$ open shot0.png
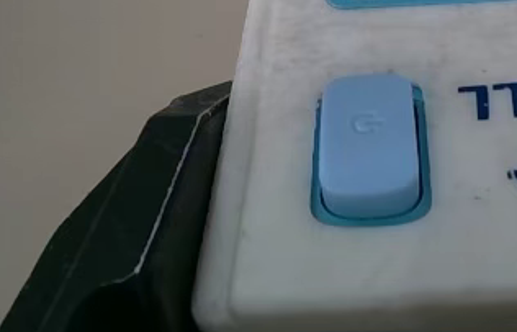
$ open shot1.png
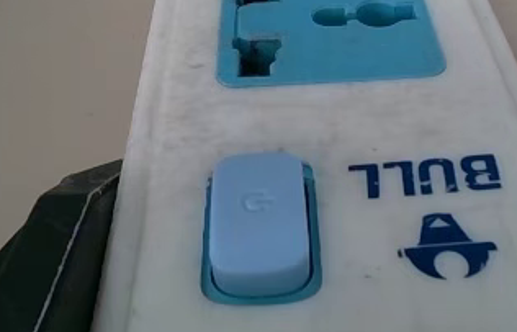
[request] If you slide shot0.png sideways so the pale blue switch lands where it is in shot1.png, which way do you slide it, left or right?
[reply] Left
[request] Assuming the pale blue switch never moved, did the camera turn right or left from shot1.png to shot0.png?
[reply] Left
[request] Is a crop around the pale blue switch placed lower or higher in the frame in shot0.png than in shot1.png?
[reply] Higher
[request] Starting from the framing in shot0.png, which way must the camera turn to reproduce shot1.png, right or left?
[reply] Right
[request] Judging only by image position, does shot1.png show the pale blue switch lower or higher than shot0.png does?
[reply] Lower
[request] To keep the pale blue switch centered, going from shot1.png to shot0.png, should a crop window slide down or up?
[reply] Up
